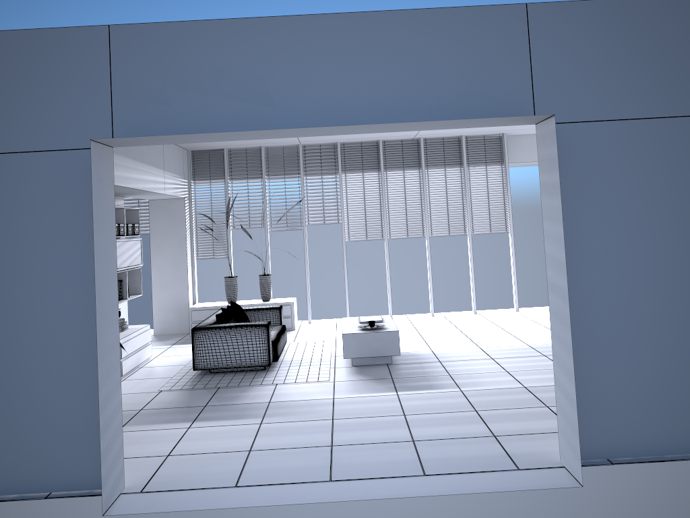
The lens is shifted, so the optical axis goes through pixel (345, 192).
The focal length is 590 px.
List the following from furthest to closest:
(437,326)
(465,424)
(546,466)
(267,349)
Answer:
1. (437,326)
2. (267,349)
3. (465,424)
4. (546,466)

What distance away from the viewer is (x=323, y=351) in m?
7.73

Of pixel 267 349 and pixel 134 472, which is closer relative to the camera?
pixel 134 472

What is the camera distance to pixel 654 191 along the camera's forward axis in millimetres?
3980

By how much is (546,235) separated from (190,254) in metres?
7.31

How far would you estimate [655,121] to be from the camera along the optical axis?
4005 millimetres

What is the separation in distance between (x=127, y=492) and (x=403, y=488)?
5.74ft

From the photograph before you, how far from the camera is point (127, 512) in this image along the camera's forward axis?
351 centimetres

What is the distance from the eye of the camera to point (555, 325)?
12.6ft

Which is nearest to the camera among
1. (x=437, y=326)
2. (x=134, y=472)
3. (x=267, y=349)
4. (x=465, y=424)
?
(x=134, y=472)

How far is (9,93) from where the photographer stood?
3984 mm

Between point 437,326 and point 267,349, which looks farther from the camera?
point 437,326

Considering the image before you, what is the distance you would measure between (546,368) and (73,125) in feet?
16.7

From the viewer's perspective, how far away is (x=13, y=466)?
385 cm

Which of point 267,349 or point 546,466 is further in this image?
point 267,349

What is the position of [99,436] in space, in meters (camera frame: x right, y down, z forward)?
(-1.60, 1.58, 3.86)

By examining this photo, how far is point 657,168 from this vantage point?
13.1ft

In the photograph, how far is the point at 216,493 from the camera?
3701 millimetres

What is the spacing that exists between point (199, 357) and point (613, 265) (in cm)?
463

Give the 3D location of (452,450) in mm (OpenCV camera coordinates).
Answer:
(753, 1806, 4161)

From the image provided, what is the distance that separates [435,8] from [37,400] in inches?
146

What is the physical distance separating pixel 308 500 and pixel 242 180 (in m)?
7.94

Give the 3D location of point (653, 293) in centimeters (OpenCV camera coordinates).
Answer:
(205, 66, 394)
